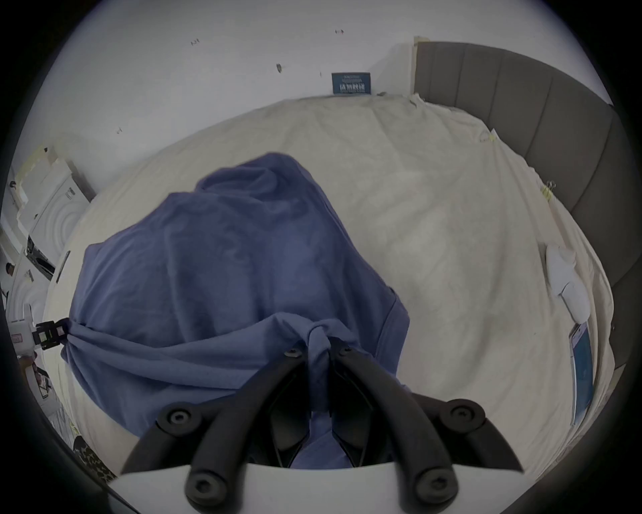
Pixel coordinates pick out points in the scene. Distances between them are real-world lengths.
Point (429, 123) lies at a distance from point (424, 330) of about 0.444 meters.
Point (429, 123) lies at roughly 0.319 meters from the camera.
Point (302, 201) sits 0.195 meters from the camera.
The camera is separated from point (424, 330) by 0.126 meters.
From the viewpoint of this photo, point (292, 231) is 0.179 meters away.
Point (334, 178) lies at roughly 0.228 meters from the camera.
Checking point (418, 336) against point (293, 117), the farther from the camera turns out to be point (293, 117).
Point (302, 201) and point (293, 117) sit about 0.379 meters from each other.
